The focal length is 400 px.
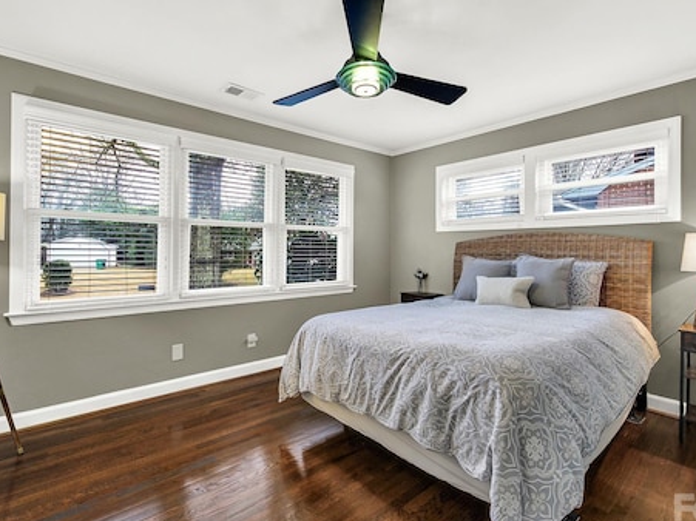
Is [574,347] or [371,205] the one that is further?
[371,205]

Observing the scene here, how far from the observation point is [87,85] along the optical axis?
2991 mm

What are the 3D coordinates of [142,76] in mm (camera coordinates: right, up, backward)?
(-1630, 1465, -3094)

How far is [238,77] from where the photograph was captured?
10.2 ft

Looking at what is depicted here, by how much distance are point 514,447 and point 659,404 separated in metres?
2.43

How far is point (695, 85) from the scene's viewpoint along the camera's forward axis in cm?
306

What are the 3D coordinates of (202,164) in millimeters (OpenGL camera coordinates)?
(-1348, 897, -3640)

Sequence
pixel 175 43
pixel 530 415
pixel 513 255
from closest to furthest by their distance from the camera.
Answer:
pixel 530 415 < pixel 175 43 < pixel 513 255

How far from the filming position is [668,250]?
3.19 m

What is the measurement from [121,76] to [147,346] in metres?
2.19

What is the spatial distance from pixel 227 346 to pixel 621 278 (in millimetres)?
3518

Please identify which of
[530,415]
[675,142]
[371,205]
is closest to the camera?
[530,415]

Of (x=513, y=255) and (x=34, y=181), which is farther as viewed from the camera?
(x=513, y=255)

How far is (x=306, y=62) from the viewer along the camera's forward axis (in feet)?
9.38

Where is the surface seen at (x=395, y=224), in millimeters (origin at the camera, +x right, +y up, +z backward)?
(634, 489, -5318)

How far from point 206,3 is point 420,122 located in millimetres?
2509

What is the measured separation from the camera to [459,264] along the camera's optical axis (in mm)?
4444

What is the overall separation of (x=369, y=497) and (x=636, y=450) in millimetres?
1792

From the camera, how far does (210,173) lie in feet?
12.1

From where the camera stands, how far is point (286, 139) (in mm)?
4233

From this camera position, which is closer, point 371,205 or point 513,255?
point 513,255

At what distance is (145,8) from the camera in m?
2.23

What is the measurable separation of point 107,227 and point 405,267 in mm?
3408
